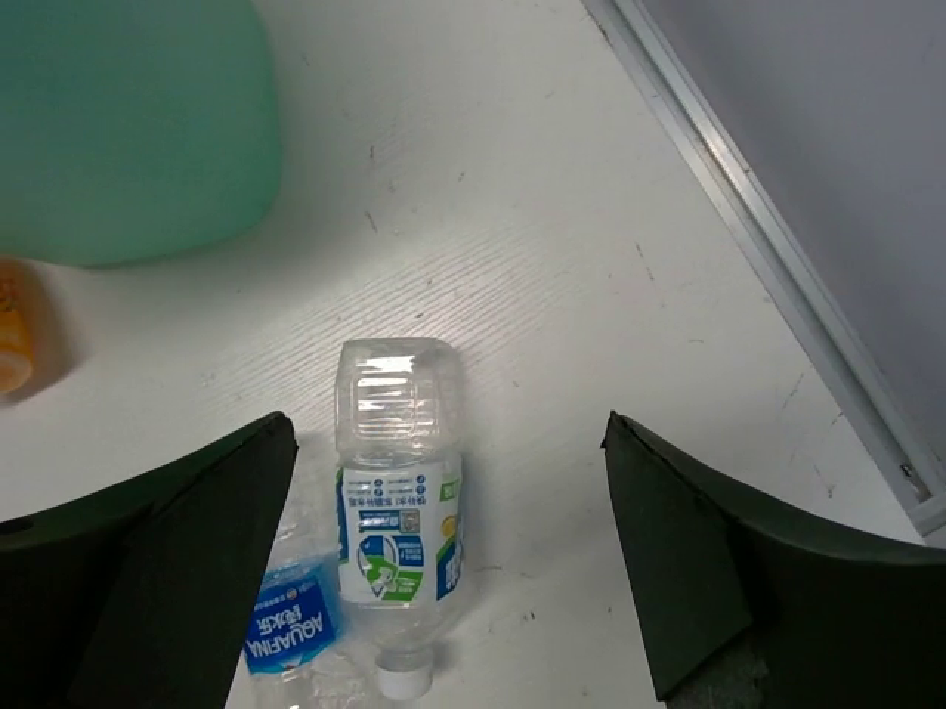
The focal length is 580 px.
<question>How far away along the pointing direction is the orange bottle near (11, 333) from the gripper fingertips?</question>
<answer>15 centimeters</answer>
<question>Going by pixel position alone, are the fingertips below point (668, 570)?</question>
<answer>no</answer>
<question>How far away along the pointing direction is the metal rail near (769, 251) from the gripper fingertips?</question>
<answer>20 centimeters</answer>
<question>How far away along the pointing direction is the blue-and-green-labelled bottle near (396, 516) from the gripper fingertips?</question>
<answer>4 centimeters</answer>
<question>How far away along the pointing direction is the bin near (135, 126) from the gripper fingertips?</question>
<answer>14 centimeters</answer>
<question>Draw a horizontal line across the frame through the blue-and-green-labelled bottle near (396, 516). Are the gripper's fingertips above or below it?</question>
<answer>above</answer>
